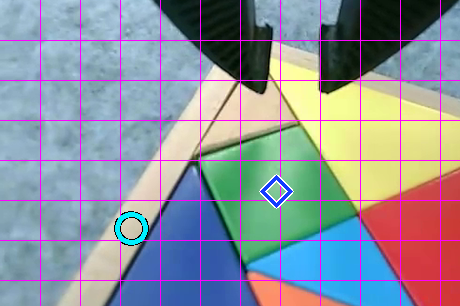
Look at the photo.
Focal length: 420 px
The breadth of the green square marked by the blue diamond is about 4 centimetres.
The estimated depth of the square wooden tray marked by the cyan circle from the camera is 11 centimetres.
